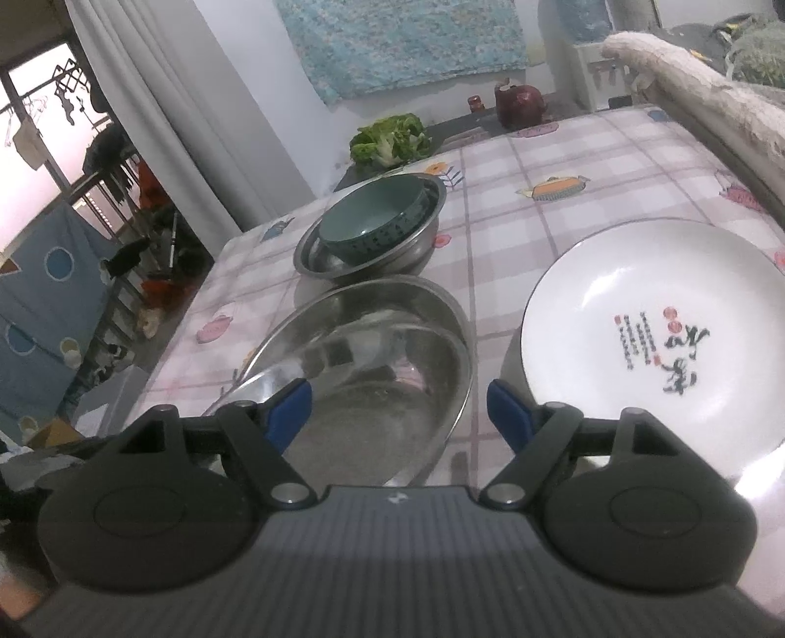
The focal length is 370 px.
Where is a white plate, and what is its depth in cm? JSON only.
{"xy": [707, 368], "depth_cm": 14.7}
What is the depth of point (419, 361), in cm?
24.8
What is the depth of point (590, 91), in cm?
141.7
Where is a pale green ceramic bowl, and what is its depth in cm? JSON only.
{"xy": [353, 218], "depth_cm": 38.4}
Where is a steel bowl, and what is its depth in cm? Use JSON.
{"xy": [314, 260], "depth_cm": 36.9}
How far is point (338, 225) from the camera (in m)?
0.368
